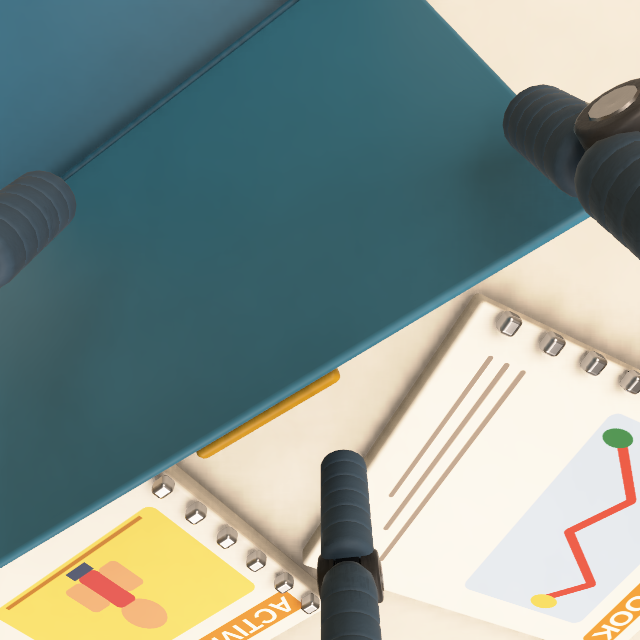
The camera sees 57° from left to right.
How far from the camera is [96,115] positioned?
269mm

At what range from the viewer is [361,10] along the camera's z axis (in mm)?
216

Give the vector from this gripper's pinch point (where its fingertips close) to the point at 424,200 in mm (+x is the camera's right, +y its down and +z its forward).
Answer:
(34, -24, 0)

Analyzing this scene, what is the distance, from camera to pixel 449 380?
1.095 feet

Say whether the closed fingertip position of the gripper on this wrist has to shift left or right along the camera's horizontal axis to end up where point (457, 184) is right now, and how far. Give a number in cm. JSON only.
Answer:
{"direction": "right", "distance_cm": 4.2}

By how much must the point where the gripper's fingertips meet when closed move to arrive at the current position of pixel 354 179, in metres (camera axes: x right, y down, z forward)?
(0.015, -0.033, 0.016)

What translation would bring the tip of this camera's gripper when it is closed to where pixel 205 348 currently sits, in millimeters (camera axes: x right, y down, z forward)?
(-32, 19, 16)

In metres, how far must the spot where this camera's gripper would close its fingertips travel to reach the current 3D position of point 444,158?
0.054

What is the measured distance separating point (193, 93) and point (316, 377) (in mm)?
149

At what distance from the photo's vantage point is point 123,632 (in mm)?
414

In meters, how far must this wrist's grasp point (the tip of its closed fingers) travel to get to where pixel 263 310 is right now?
0.019

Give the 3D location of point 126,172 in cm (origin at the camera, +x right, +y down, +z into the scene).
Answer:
(-8.1, -6.2, 24.4)

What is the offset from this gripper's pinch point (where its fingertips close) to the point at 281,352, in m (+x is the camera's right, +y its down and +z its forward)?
(-0.007, 0.020, 0.002)

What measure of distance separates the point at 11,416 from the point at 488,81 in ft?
0.650

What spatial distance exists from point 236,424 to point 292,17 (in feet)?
0.544

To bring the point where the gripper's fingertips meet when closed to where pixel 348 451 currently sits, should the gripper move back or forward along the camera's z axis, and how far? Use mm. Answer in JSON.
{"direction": "forward", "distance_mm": 31}

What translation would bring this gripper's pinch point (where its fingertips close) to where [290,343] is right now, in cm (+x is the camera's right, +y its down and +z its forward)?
(-0.5, 1.7, 0.2)

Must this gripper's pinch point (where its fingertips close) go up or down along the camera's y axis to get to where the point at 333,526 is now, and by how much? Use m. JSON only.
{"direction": "down", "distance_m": 0.072}

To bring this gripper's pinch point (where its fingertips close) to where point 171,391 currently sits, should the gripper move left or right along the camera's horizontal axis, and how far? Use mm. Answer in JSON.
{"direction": "left", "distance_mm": 42}

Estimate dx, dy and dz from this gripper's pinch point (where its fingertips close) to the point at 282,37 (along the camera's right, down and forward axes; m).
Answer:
(-0.011, -0.101, 0.065)
